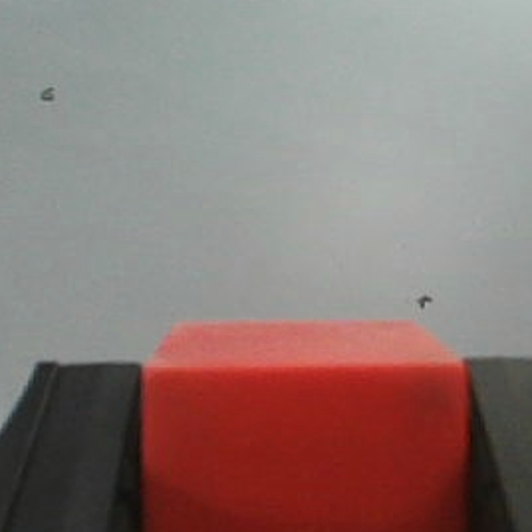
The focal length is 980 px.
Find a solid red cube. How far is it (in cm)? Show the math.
Location: (308, 441)
Edges: (143, 495), (465, 495)
Size in the image = 465 − 143 = 322 px
Physical size ≈ 3.5 cm
Distance from the camera = focal length × physical size ÷ size in the image = 980 × 3.5 ÷ 322 = 10.7 cm
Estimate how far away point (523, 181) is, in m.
1.546
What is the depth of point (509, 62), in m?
1.767
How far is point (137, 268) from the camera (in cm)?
141.1
